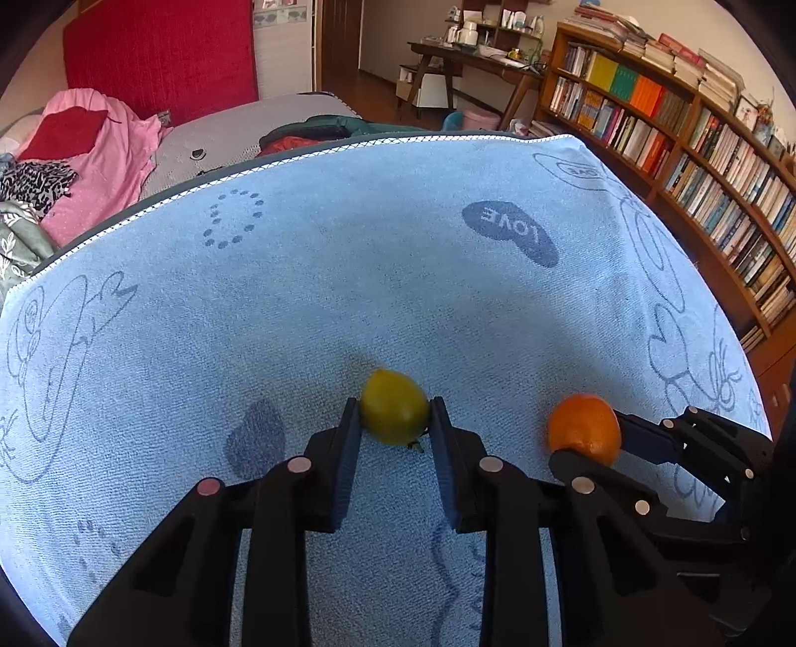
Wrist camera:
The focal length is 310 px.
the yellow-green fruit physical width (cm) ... 2.8
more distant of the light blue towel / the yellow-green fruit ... light blue towel
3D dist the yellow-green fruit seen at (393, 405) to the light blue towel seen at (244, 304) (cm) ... 10.2
